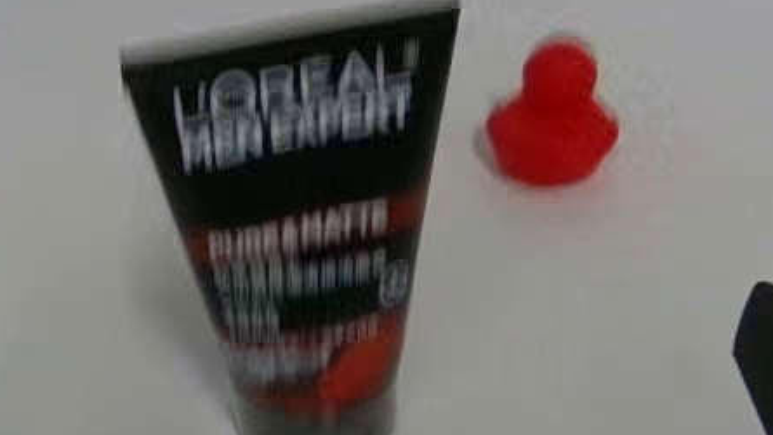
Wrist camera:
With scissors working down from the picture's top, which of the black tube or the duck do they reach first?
the duck
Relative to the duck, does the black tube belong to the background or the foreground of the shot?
the foreground
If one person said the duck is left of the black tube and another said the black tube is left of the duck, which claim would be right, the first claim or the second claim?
the second claim
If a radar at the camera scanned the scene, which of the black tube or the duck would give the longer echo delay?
the duck
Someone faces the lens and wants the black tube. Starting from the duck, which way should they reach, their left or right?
right
